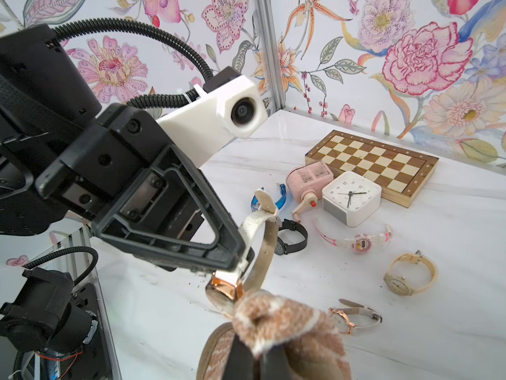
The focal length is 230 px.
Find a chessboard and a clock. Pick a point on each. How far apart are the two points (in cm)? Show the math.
Chessboard: at (400, 169), depth ≈ 46.2 cm
Clock: at (352, 195), depth ≈ 44.2 cm
Gap in the image plane ≈ 11.6 cm
Depth gap = 46.2 - 44.2 = 2.0 cm
Straight-line distance = sqrt(gap in the image plane^2 + depth gap^2) = sqrt(11.6^2 + 2.0^2) = 11.8 cm
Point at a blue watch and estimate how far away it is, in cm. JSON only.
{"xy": [283, 191], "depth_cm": 52.6}
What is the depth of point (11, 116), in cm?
12.5
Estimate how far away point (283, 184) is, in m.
0.54
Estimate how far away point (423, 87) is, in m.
0.51
